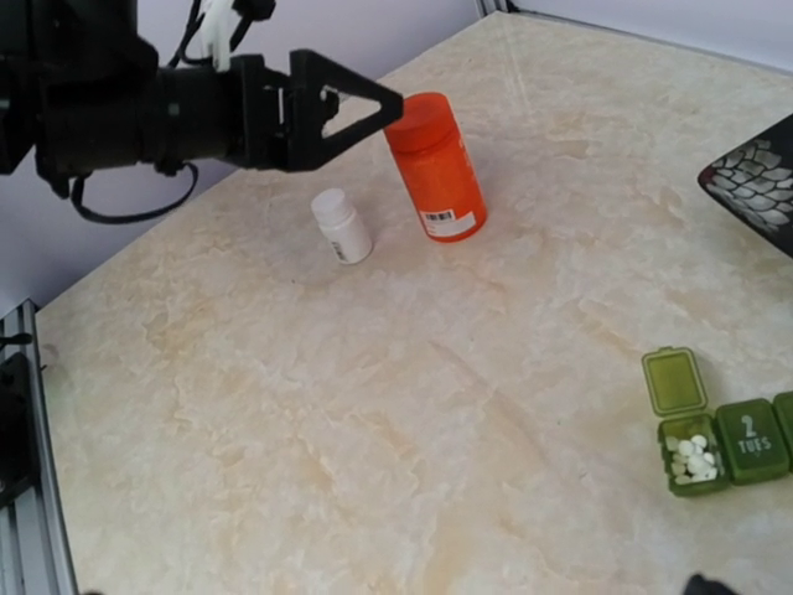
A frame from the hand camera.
the orange bottle at [425, 141] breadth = 4.9cm
farther of the lid at [675, 387] and the white-capped bottle at [340, 222] = the white-capped bottle
length of the white-capped bottle at [340, 222] = 6.4cm
the orange bottle at [425, 141] size along longest axis = 11.5cm
